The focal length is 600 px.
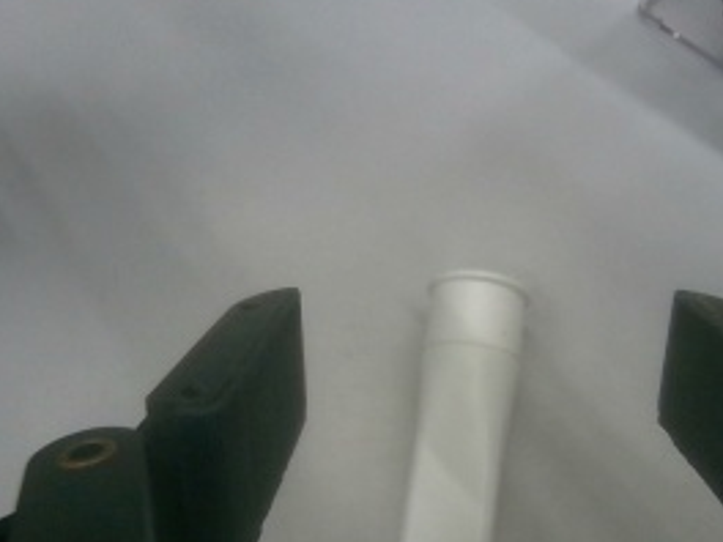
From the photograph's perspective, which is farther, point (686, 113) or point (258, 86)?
point (258, 86)

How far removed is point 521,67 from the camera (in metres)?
0.203

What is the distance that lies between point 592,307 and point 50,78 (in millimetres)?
226

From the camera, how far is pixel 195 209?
20.6 centimetres

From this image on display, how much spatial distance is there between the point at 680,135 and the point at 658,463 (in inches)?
4.01

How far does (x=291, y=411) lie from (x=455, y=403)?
55 mm

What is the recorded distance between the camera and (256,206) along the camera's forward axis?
0.657 feet

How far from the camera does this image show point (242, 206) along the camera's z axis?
20.2 centimetres

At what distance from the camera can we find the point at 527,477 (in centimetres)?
14.2

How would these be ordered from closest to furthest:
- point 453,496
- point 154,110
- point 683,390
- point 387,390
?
point 683,390 → point 453,496 → point 387,390 → point 154,110

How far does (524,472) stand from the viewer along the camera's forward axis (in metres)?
0.143

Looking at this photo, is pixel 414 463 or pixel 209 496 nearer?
pixel 209 496

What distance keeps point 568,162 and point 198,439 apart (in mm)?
151

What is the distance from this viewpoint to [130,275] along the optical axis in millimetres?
199

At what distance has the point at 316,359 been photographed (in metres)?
0.171

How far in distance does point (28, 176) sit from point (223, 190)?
0.077 meters

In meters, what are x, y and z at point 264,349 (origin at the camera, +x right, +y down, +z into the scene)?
(-0.012, 0.010, 0.080)

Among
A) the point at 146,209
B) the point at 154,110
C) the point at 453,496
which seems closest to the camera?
the point at 453,496

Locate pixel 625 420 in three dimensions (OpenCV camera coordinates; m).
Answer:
(0.067, 0.038, 0.143)

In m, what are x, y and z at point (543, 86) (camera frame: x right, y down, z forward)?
(0.062, -0.062, 0.197)

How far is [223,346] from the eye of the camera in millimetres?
80

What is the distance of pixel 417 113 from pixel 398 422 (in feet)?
0.346
